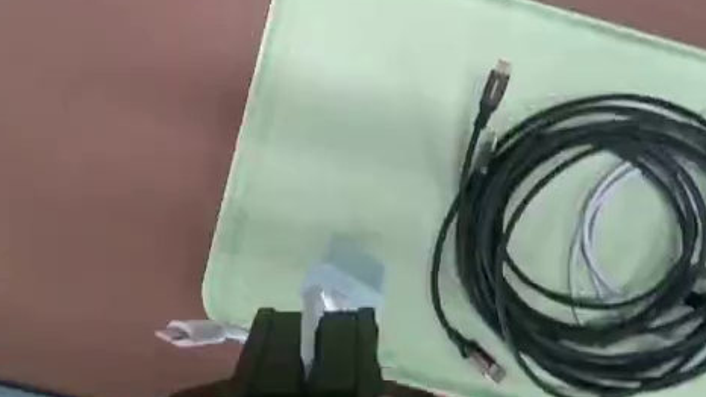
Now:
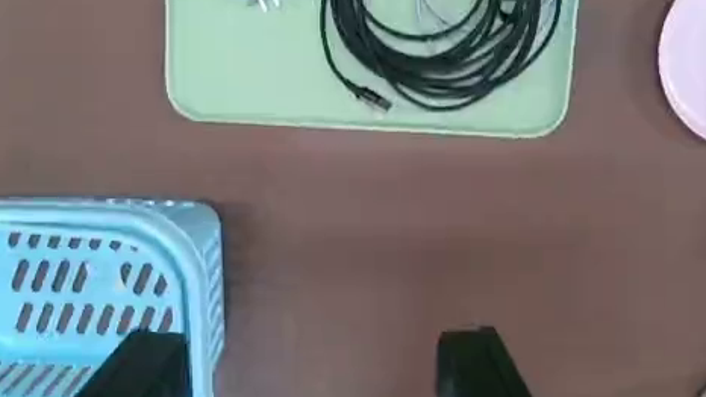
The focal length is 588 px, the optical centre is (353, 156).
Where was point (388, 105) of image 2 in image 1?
[501, 374]
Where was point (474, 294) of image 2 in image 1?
out of view
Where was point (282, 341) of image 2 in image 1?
out of view
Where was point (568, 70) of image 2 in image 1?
out of view
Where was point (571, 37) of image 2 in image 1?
out of view
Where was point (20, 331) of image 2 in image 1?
out of view
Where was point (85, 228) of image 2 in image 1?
out of view
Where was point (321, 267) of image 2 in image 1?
out of view
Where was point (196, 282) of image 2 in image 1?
out of view
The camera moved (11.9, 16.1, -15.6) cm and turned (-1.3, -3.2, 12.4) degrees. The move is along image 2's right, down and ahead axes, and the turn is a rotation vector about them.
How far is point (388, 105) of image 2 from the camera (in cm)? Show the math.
In image 1: (501, 374)
Lens distortion: small
Without the rotation = (501, 374) rotated by (1.3, 3.2, -12.4) degrees = (578, 322)
Parallax in y = 322 - 105 = 217 px
Pixels from centre = 322 - 156 = 166 px
Depth = (focal length * move down - pixels from centre * move ahead) / parallax = (588 * 16.1 - 166 * (-15.6)) / 217 = (9466.8 - (-2589.6)) / 217 = 12056.4 / 217 = 55.6 cm
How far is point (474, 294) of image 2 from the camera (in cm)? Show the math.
In image 1: out of view, so can't triangulate
Estimated depth: about 58.0 cm
